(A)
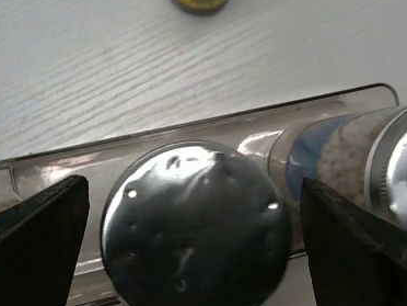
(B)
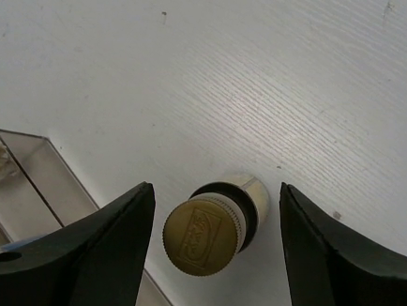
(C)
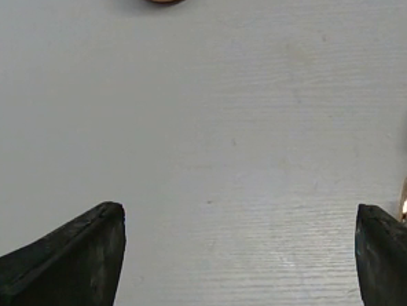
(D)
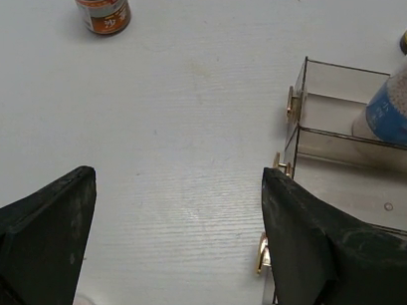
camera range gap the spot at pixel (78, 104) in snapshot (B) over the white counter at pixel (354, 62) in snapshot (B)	4.0 centimeters.
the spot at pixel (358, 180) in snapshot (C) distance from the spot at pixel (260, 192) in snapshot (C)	7.5 centimeters.
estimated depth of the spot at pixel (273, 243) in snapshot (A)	12.9 centimeters.
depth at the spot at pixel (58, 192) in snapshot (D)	11.2 centimeters.
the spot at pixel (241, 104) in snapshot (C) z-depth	44.3 centimeters.
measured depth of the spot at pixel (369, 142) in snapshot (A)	14.6 centimeters.
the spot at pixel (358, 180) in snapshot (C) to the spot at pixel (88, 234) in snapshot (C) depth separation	27.9 centimeters.
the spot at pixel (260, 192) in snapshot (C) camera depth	41.1 centimeters.
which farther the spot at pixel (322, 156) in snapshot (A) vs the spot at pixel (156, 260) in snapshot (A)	The spot at pixel (322, 156) in snapshot (A).
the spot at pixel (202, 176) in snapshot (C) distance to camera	42.4 centimeters.
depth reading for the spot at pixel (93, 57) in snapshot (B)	30.8 centimeters.
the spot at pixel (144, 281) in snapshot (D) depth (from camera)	38.5 centimeters.
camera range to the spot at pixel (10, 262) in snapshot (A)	9.4 centimeters.
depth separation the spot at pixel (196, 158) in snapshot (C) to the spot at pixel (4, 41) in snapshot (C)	8.0 centimeters.
